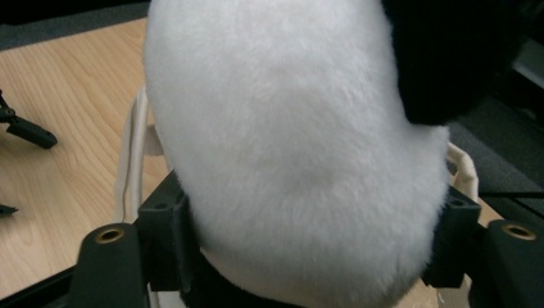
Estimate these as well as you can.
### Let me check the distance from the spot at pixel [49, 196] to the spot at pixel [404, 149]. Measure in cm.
34.0 cm

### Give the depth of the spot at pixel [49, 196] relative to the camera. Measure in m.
0.282 m

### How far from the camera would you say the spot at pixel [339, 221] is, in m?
0.061 m

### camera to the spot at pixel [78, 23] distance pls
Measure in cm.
117.9 cm

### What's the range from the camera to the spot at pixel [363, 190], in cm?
6.1 cm

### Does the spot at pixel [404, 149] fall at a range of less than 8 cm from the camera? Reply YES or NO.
YES

